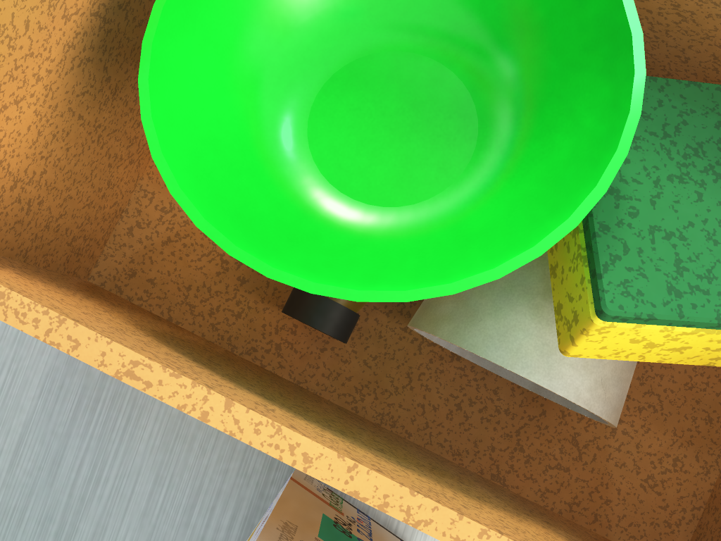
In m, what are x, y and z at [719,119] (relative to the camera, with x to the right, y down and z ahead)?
(0.114, -0.048, 0.261)

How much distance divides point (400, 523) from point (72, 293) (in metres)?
0.175

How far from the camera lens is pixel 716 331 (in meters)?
0.234

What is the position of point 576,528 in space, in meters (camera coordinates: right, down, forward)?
(0.085, 0.101, 0.325)

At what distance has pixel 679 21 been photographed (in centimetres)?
30.5

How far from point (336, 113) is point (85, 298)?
103mm

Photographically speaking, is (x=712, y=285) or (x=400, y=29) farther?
(x=400, y=29)

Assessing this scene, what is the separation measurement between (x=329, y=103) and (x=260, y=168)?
1.32 inches

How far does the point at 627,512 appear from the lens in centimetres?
35.6

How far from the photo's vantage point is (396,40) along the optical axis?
0.281 meters

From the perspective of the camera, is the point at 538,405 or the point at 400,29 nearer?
the point at 400,29

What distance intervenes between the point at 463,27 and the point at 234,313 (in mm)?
161

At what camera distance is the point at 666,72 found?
345 mm

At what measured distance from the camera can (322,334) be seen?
364 millimetres

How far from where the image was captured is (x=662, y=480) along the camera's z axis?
0.358 m

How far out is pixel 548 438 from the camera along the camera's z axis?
36.0cm

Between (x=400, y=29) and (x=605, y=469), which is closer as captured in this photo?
(x=400, y=29)
